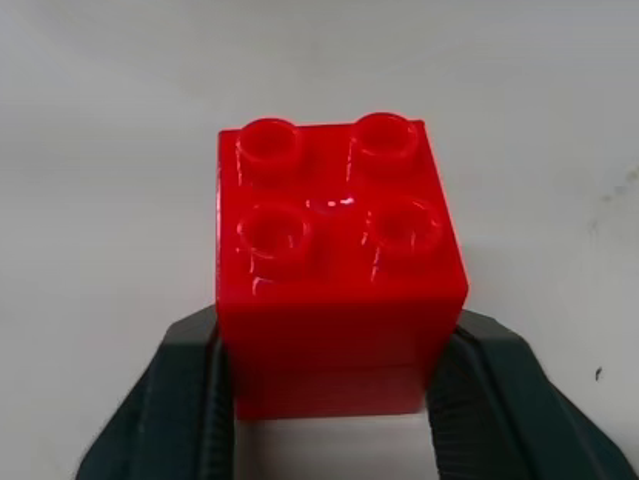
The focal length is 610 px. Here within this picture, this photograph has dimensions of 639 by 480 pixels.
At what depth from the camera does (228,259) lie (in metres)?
0.077

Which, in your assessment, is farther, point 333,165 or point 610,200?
point 610,200

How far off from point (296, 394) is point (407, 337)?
2.0 centimetres

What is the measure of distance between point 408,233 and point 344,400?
0.029m

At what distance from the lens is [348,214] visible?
0.082 m

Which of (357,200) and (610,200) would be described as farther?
(610,200)

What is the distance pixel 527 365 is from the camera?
0.074 metres

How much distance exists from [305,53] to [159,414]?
0.352 ft

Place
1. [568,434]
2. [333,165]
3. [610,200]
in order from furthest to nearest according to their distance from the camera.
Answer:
[610,200], [333,165], [568,434]

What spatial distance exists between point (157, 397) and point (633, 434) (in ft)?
0.251

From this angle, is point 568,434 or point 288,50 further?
point 288,50

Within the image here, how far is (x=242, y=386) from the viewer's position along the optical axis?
8.7 cm

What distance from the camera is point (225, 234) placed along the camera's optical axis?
3.14 inches

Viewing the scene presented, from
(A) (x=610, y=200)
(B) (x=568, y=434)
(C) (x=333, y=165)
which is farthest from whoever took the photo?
(A) (x=610, y=200)

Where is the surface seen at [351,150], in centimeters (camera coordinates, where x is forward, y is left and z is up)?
(8.6, -0.4, 1.2)

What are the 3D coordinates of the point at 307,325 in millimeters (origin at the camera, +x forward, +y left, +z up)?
(77, 2, -11)

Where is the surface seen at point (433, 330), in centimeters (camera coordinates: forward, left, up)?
(7.9, -1.4, -1.2)

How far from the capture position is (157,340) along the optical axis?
99mm

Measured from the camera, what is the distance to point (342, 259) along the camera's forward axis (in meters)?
0.077

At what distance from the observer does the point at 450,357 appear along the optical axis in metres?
0.082

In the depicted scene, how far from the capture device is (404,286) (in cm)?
7.4
